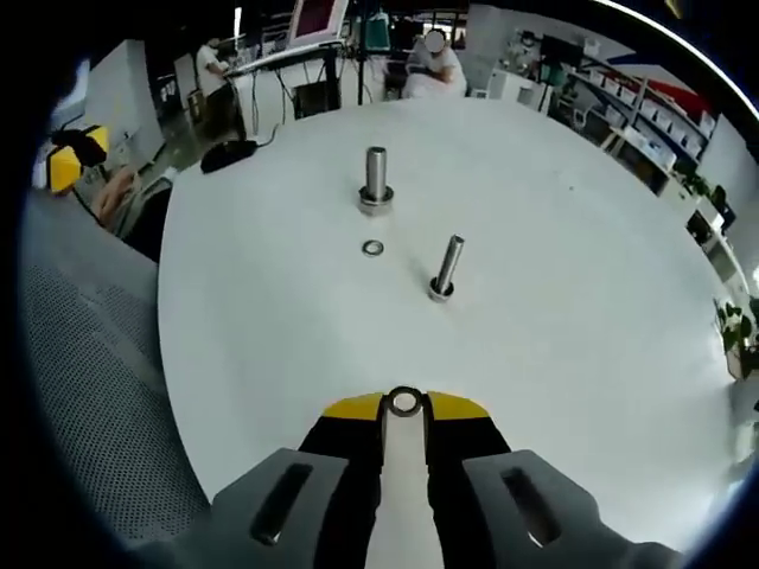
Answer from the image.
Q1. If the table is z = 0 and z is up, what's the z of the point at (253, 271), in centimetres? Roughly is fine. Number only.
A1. 0

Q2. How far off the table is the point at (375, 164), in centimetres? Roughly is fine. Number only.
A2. 6

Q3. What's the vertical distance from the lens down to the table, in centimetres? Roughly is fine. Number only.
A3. 17

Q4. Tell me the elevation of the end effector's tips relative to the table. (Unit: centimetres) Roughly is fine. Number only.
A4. 3

